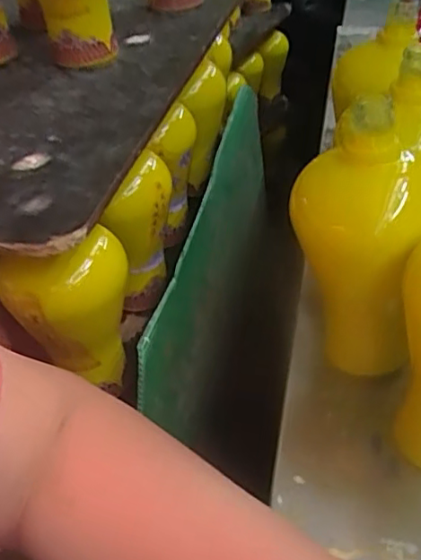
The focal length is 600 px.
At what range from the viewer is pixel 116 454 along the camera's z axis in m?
0.293

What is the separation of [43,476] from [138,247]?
349 mm

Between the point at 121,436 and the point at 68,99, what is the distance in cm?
37.3

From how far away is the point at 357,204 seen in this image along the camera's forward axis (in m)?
0.383

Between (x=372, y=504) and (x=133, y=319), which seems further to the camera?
(x=133, y=319)

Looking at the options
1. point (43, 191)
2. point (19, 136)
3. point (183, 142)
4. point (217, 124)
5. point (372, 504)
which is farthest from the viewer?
point (217, 124)

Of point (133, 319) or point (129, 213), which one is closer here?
point (129, 213)

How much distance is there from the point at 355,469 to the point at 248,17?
974 millimetres

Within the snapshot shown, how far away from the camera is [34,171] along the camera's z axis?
1.539 feet

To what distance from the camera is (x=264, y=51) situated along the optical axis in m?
1.287

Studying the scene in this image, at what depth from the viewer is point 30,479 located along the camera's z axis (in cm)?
27.7

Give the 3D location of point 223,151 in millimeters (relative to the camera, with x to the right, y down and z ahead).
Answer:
(15, -152, 725)

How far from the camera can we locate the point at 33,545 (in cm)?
28.2

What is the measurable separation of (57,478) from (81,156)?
0.281 metres

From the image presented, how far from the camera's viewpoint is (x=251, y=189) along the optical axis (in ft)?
2.619

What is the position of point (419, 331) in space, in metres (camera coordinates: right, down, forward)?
(0.125, 0.031, 0.356)

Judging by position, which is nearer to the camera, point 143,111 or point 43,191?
point 43,191

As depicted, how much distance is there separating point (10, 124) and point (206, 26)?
23.9cm

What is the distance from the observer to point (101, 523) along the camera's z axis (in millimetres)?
267

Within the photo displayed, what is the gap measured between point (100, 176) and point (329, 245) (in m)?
0.179

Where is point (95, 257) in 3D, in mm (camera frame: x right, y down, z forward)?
(-95, -18, 503)

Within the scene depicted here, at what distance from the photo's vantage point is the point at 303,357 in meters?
0.506

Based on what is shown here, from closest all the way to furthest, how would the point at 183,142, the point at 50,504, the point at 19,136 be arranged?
the point at 50,504, the point at 19,136, the point at 183,142
